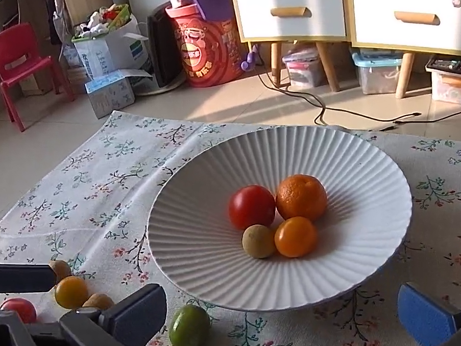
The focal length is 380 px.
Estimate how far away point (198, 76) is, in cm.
139.7
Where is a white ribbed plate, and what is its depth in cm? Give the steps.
Position in the image: (182, 260)
Opposite edges: (147, 239), (411, 197)
Size in pixels = √((411 − 147)² + (239 − 197)²) = 267 px
True size ≈ 20.1 cm
Distance from the camera = focal length × true size / size in pixels = 380 × 20.1 / 267 = 28.6 cm
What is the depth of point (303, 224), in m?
0.278
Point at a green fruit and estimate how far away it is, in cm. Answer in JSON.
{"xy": [189, 328], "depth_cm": 23.8}
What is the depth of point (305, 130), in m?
0.361
